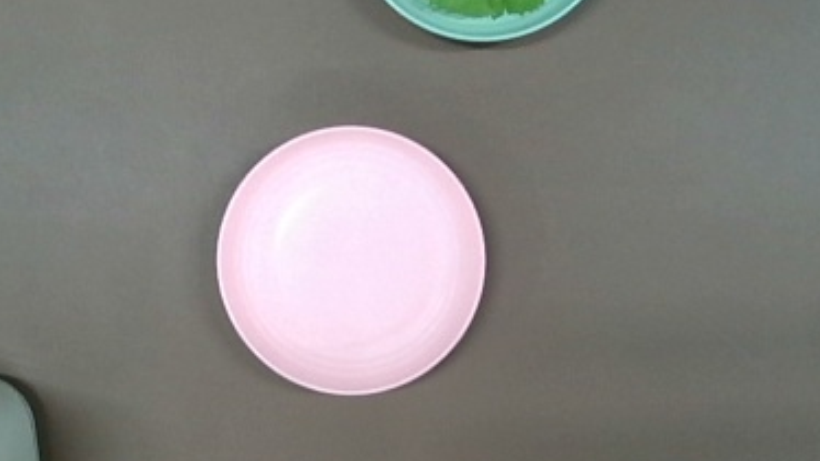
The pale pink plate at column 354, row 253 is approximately 202 millimetres in width.
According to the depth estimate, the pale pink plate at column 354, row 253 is 656 millimetres from the camera.
